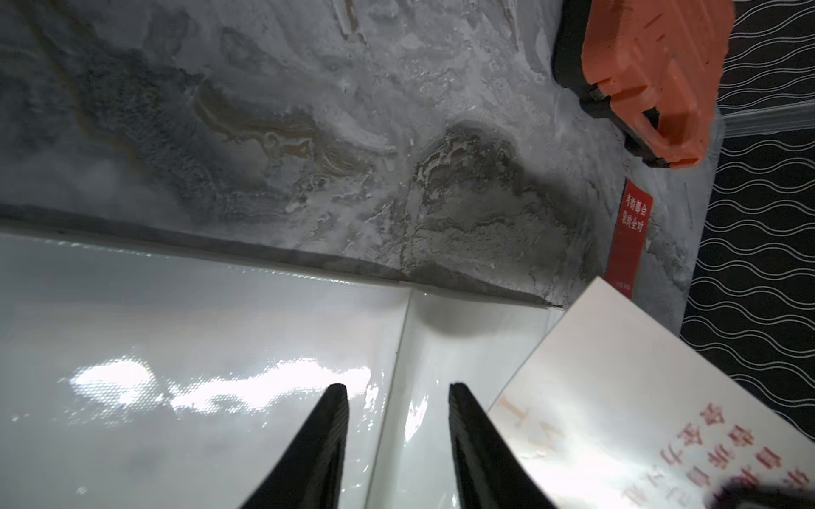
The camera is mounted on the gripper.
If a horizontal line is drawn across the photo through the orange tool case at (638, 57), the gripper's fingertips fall below it.
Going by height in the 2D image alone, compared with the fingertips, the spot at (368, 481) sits lower.
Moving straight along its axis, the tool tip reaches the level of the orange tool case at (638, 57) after 195 mm.
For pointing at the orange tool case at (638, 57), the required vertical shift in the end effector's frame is up.
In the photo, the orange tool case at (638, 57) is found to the right of the gripper.
